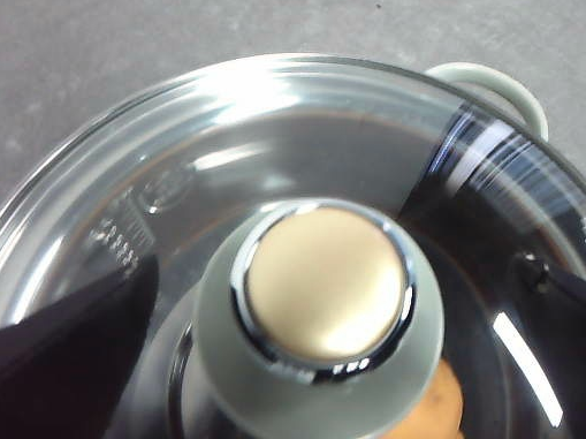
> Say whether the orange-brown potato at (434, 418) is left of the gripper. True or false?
false
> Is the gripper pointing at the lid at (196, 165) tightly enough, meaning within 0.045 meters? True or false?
false
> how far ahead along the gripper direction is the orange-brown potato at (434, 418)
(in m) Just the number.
0.043
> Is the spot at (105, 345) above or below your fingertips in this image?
below
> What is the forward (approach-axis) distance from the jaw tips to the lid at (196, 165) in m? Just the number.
0.093
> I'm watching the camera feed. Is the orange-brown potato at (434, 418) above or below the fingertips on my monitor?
below
